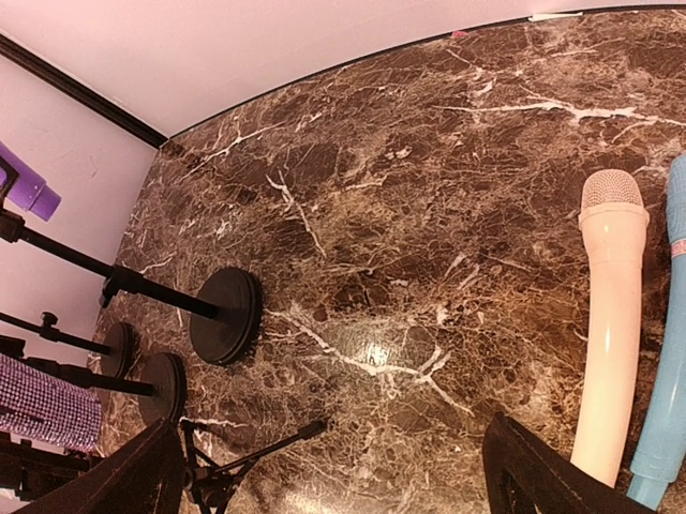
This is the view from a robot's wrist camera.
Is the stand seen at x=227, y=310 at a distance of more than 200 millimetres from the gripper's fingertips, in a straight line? yep
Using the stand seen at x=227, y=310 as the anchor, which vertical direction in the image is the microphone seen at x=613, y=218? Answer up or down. up
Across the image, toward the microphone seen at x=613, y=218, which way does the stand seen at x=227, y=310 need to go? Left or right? right
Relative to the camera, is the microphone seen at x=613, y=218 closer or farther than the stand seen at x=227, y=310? closer
